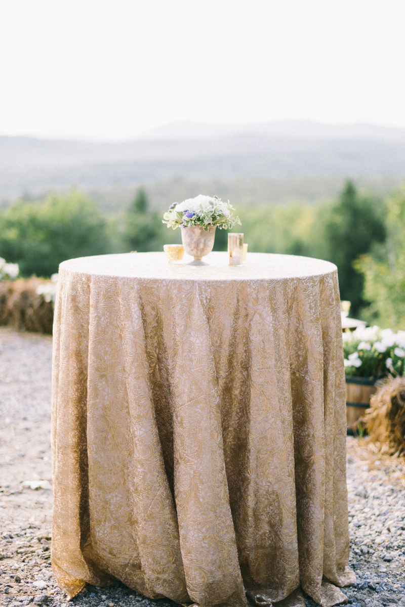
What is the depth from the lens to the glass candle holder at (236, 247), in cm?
244.9
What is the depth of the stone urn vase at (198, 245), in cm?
244.1
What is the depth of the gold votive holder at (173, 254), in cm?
253.1
